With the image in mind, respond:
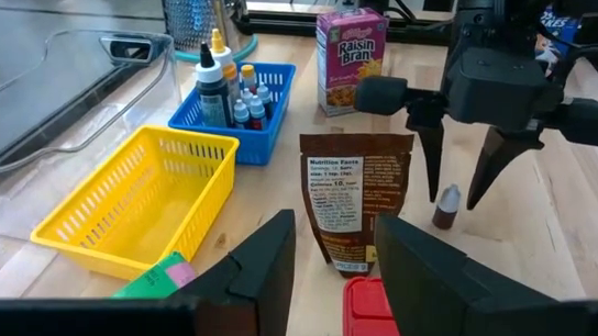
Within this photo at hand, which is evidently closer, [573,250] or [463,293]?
[463,293]

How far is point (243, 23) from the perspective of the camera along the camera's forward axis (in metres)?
0.62

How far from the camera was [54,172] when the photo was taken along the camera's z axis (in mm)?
406

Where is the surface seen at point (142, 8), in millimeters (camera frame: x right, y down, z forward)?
(-1377, -1408, 3110)

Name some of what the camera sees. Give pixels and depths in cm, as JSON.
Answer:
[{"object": "red carton", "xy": [371, 320], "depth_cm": 18.8}, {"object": "brown pouch", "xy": [355, 200], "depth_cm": 26.6}]

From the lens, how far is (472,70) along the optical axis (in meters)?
0.21

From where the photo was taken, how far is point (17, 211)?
364 millimetres

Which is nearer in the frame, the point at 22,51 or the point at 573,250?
the point at 573,250

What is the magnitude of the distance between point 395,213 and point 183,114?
0.844 feet

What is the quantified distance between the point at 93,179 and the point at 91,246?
5.8cm

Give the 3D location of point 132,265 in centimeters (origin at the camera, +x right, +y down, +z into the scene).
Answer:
(-11.6, 6.8, 24.9)

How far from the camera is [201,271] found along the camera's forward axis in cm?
30.6

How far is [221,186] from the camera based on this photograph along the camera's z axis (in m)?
0.33

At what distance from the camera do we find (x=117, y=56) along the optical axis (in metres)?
0.48

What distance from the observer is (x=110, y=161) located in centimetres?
32.9

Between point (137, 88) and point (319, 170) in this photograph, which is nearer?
point (319, 170)

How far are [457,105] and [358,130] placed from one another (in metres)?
0.23

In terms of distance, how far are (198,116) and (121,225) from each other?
0.15 metres
